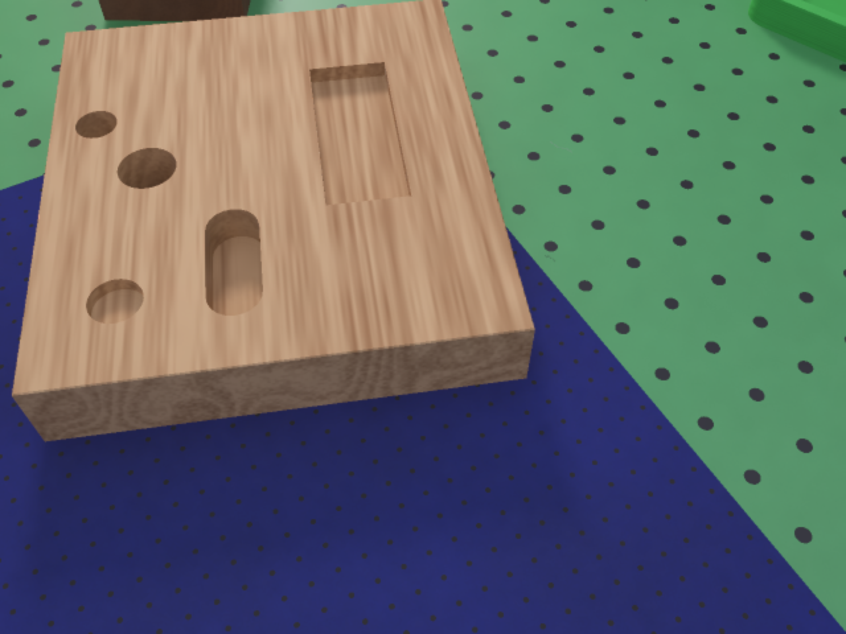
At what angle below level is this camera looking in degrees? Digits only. 53
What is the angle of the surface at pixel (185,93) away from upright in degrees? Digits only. 90
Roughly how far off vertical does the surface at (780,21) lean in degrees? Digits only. 0
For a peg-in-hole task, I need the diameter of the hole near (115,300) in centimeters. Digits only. 2.1
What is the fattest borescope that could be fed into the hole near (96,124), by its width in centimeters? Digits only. 1.8
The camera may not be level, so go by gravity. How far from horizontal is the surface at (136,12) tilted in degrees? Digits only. 90
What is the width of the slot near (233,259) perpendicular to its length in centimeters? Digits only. 2.1
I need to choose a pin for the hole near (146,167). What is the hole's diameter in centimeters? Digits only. 2.4
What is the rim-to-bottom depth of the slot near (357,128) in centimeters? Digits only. 0.7
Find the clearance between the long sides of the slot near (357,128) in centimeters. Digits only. 3.4
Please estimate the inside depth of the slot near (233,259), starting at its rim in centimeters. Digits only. 1.6
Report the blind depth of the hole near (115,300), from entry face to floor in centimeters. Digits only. 0.6
